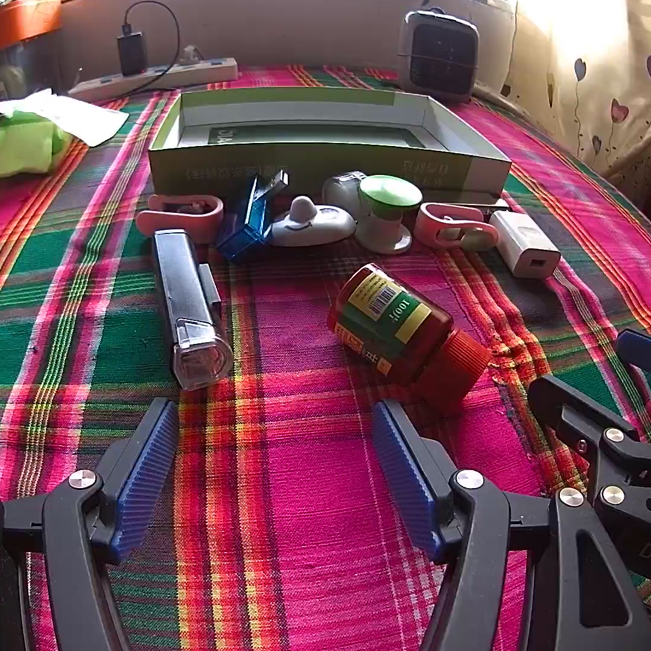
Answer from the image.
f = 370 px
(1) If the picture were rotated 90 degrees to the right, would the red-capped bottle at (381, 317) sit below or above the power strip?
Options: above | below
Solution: below
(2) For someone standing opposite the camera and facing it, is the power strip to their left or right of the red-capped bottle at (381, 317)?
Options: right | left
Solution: right
